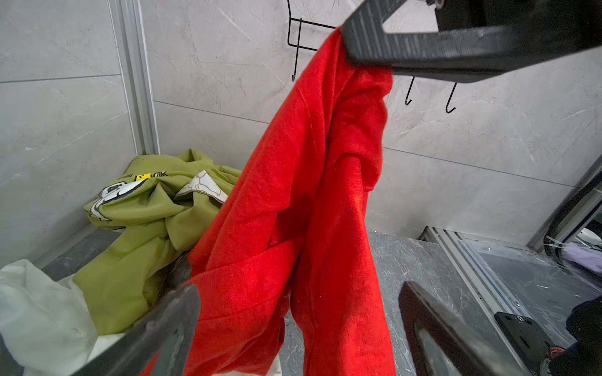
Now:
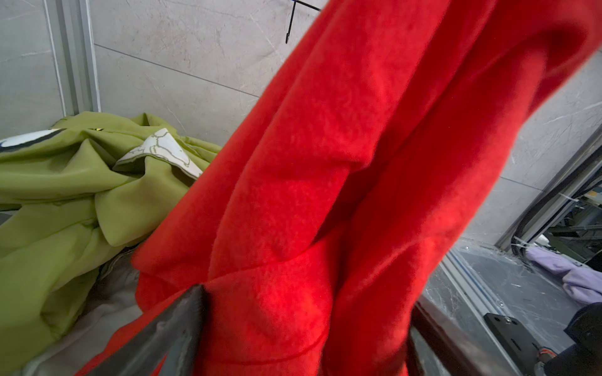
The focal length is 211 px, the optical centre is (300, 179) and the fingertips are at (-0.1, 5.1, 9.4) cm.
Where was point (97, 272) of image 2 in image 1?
[167, 269]
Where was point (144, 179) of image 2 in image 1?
[193, 208]
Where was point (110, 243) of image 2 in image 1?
[175, 249]
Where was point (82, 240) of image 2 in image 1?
[160, 247]
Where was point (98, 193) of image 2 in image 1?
[167, 218]
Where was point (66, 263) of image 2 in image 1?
[153, 262]
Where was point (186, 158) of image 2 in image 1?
[218, 189]
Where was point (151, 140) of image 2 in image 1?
[195, 180]
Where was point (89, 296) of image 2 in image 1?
[164, 285]
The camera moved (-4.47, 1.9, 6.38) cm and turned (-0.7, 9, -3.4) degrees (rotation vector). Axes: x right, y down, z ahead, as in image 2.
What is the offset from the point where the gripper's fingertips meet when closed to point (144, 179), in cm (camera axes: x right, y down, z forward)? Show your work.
In image 1: (193, 208)
Lens distortion: small, but non-square pixels can throw off triangulation
Depth ≈ 14.9 cm
Right of the camera = (x - centre x) · depth / focal length = (144 - 300) · 14.9 / 211 = -11.0 cm
Down from the camera = (y - centre y) · depth / focal length = (179 - 179) · 14.9 / 211 = 0.0 cm
Offset = (right, down, depth) - fingertips = (-11.0, 0.0, 14.9) - (-0.1, 5.1, 9.4) = (-10.9, -5.1, 5.5) cm
Between the fingers? no
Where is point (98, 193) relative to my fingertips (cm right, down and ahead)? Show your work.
In image 1: (167, 218)
Lens distortion: small, but non-square pixels can throw off triangulation
Depth ≈ 14.9 cm
Right of the camera = (x - centre x) · depth / focal length = (98 - 300) · 14.9 / 211 = -14.3 cm
Down from the camera = (y - centre y) · depth / focal length = (193 - 179) · 14.9 / 211 = 1.0 cm
Offset = (right, down, depth) - fingertips = (-14.3, 1.0, 14.9) - (-0.1, 5.1, 9.4) = (-14.2, -4.1, 5.5) cm
Between the fingers? no
